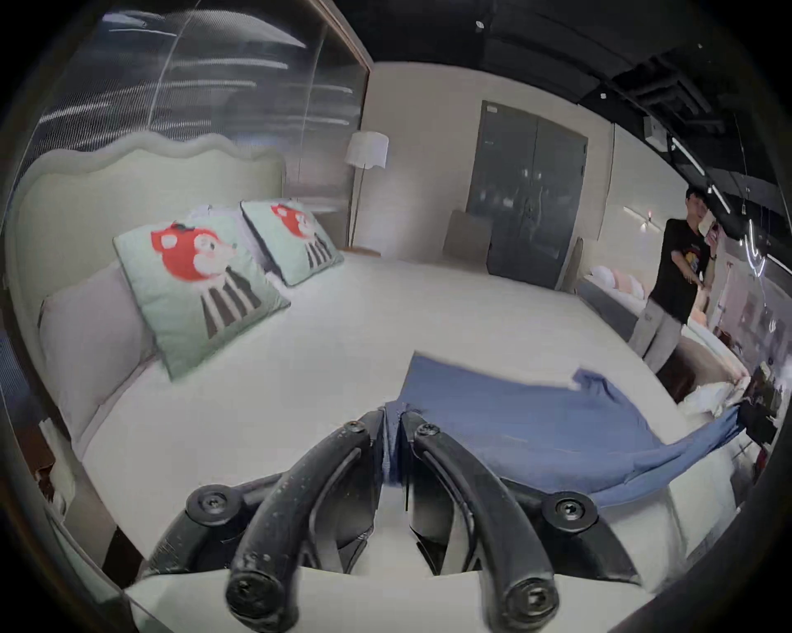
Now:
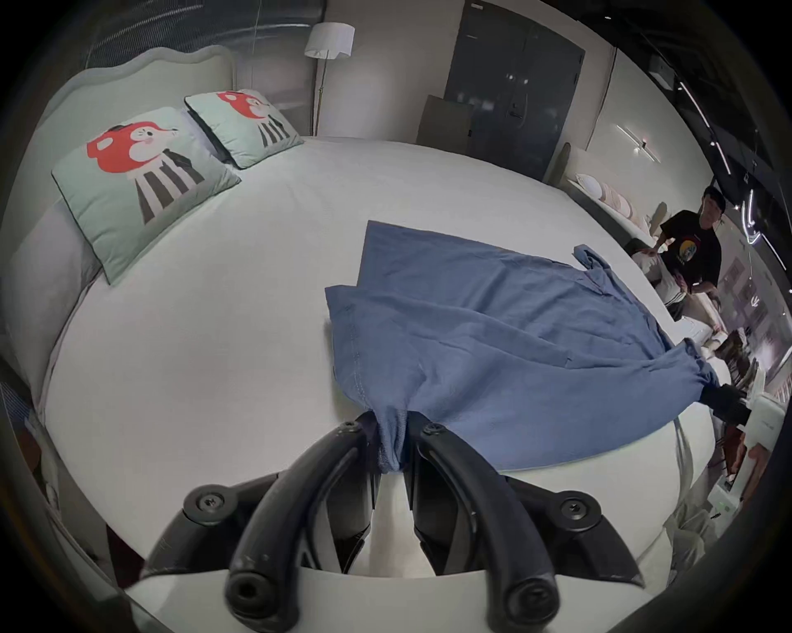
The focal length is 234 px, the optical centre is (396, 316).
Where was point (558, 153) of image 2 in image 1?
[572, 249]
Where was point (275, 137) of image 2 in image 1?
[320, 257]
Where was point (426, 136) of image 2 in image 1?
[450, 247]
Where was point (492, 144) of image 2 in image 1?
[511, 249]
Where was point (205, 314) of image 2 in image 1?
[277, 443]
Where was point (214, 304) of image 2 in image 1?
[283, 436]
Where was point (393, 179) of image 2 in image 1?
[422, 319]
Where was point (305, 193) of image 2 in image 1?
[349, 335]
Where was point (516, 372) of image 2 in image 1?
hidden
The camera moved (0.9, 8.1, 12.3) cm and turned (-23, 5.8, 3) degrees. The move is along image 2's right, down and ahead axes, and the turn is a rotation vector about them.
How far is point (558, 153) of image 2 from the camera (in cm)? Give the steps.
Same point in image 1: (572, 249)
Lens distortion: too large to triangulate
Depth: about 194.0 cm
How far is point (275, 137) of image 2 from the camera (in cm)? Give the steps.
Same point in image 1: (320, 257)
Lens distortion: too large to triangulate
Depth: about 61.8 cm
